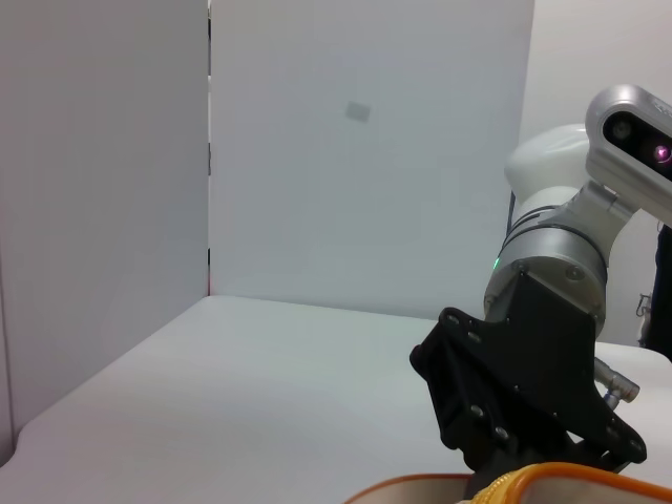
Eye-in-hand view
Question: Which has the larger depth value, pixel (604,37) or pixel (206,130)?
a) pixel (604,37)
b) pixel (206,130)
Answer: a)

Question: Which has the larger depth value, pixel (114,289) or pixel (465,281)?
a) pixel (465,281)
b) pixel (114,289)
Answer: a)

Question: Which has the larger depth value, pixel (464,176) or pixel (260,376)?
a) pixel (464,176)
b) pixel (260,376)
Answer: a)

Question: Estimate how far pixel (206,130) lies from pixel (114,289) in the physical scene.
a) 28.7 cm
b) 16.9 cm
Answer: a)

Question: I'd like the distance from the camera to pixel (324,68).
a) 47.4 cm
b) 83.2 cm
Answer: b)

